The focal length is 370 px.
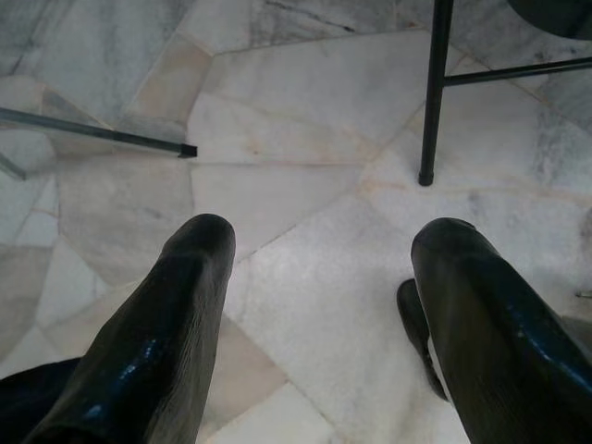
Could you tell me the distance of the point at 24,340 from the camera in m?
0.749

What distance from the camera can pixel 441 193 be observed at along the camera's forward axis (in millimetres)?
614

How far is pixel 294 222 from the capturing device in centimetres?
65.7

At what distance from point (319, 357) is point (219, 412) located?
200 mm

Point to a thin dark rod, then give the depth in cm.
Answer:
[120,138], 61.0 cm

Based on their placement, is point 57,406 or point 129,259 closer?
point 57,406

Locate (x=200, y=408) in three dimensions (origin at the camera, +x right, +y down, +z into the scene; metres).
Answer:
(-0.020, 0.038, 0.076)

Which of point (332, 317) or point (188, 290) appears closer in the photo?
point (188, 290)

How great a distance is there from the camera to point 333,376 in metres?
0.607

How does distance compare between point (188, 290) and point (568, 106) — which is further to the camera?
point (568, 106)

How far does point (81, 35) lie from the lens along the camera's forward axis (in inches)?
32.40

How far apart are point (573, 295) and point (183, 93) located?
76.4cm

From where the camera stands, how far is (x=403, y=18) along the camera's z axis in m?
0.670

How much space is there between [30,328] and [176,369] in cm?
88.7

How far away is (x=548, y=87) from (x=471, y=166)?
0.595 ft

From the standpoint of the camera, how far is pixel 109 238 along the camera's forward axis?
28.81 inches

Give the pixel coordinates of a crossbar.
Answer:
[518,71]

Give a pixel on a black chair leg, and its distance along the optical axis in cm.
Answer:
[433, 93], 47.5 cm

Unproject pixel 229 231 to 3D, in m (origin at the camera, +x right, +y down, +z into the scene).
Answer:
(-0.019, 0.002, 0.104)

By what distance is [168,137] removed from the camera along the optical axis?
0.732 m
